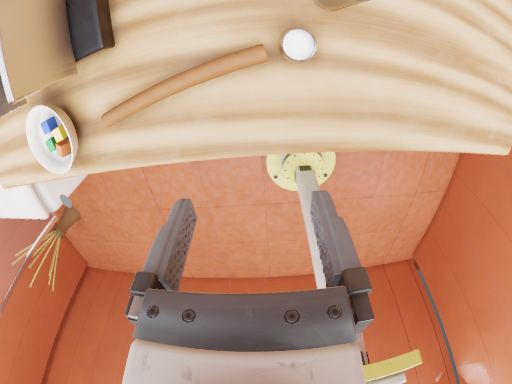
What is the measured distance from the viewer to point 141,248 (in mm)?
1657

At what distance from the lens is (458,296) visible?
1.01 meters

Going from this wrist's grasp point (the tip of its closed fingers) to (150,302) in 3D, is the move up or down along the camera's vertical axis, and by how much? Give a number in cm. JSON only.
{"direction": "down", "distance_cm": 2.9}

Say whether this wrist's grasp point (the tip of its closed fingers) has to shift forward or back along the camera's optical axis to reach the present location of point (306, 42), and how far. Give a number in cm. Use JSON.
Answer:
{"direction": "forward", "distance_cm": 3.7}

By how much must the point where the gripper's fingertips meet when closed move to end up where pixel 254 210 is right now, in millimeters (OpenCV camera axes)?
(-7, 106, 1243)

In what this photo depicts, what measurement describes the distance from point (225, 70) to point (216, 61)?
12 millimetres

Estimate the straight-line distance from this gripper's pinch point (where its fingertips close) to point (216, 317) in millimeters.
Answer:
77

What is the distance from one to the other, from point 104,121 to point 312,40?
0.23m

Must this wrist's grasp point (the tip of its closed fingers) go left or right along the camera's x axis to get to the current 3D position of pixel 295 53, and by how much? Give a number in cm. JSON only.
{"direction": "right", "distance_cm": 3.8}

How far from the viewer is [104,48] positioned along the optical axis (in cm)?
15.1

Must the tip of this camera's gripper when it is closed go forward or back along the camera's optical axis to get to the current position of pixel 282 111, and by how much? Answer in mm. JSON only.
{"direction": "forward", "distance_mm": 89}

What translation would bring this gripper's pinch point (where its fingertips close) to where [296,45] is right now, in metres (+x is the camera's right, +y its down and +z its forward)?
(0.039, -0.140, 0.040)

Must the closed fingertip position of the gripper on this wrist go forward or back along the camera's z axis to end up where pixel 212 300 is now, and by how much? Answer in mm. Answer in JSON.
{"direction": "back", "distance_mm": 66}

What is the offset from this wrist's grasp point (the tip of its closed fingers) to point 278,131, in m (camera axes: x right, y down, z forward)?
(0.027, -0.072, 0.102)

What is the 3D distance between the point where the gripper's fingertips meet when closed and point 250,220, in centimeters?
130.8

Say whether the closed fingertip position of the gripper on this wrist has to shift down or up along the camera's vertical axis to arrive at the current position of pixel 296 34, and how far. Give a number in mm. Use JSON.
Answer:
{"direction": "up", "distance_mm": 148}

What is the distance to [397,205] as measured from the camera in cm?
134.5

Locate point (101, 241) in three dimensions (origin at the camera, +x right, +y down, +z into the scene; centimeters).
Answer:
(-138.2, 44.3, 164.2)

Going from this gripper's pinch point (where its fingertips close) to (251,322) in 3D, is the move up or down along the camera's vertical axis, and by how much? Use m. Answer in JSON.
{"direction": "down", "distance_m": 0.030}
